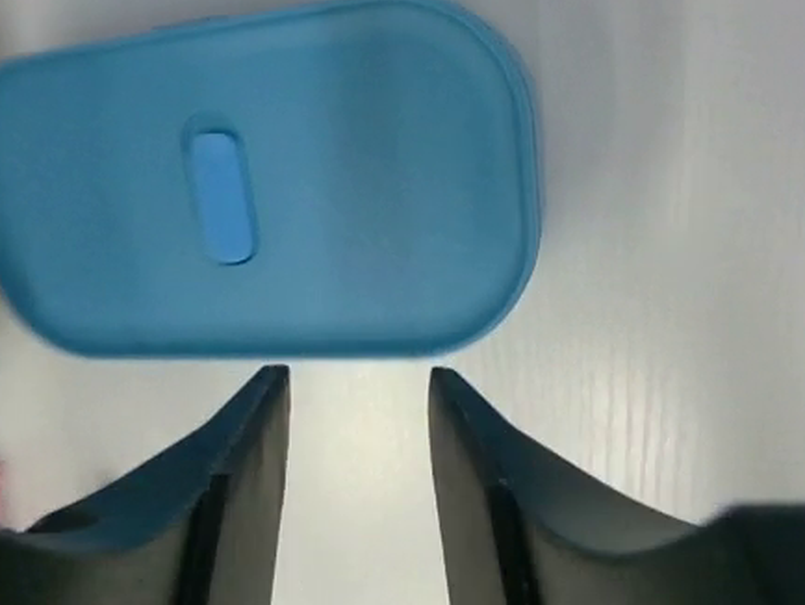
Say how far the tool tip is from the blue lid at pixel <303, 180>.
3.5 in
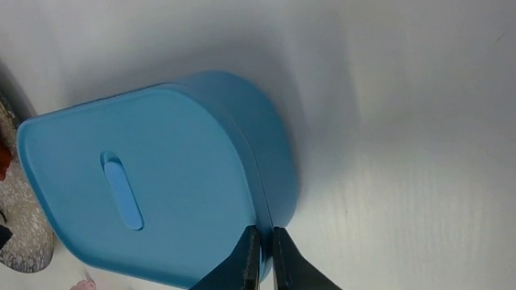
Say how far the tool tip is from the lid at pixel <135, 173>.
3.1 in
